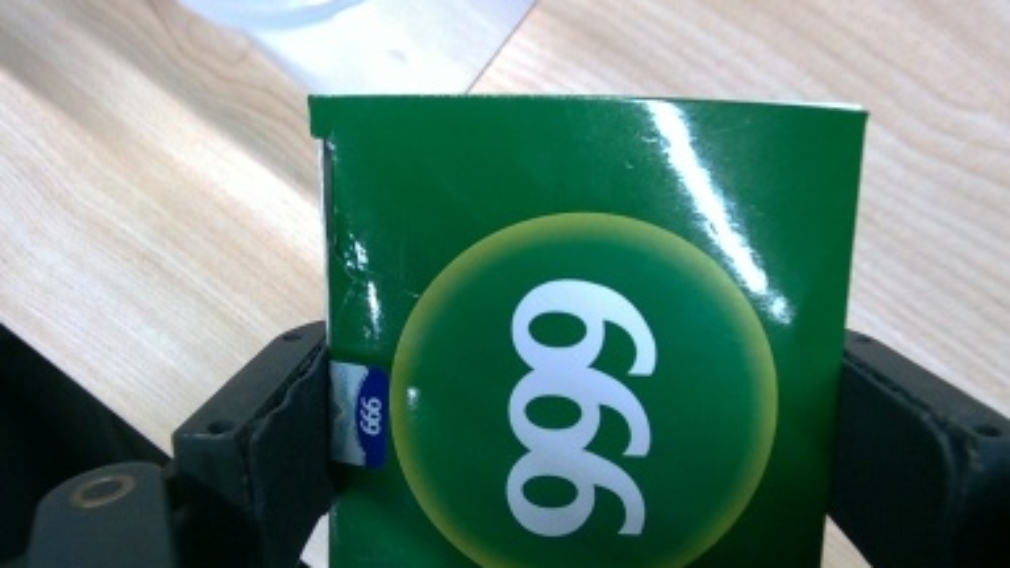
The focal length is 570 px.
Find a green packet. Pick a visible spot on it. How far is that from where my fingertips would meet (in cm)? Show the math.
Where the fingertips would meet: pixel (559, 346), depth: about 11.2 cm
Green packet: pixel (590, 245), depth: about 7.7 cm
Forward = object depth - fingertip depth = 7.7 - 11.2 = -3.5 cm
Right of the fingertips: about 0.1 cm
Down from the fingertips: about -1.5 cm
Total distance = sqrt(forward^2 + right^2 + down^2) = sqrt((-3.5)^2 + 0.1^2 + (-1.5)^2) = 3.8 cm
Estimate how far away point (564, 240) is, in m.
0.077
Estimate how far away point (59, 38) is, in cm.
21.1
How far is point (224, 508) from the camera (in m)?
0.064
